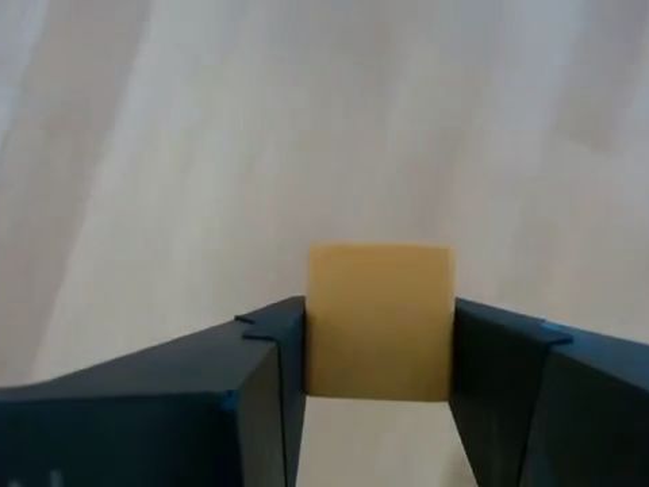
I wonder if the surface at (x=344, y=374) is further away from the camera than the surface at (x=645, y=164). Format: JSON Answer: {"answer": false}
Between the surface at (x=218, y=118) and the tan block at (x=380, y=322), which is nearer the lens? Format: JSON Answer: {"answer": "tan block at (x=380, y=322)"}
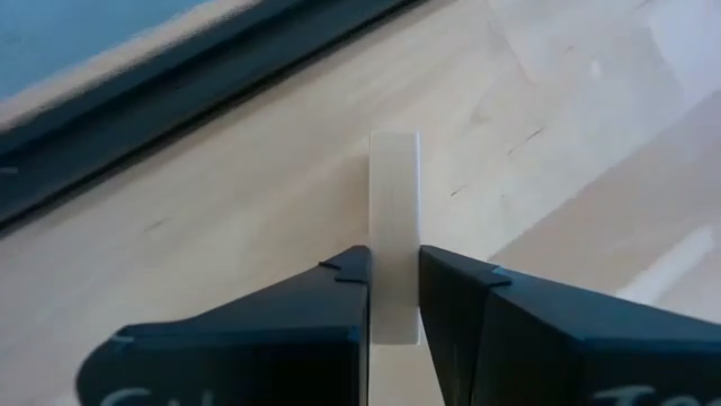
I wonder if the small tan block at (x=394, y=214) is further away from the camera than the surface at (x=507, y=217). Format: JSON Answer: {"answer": false}
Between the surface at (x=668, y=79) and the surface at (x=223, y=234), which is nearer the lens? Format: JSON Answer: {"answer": "surface at (x=223, y=234)"}
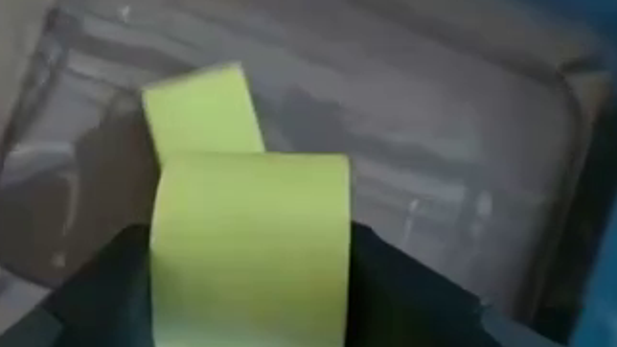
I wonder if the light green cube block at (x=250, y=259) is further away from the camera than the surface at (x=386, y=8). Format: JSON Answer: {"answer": false}
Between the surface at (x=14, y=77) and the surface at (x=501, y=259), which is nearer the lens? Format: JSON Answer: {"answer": "surface at (x=14, y=77)"}
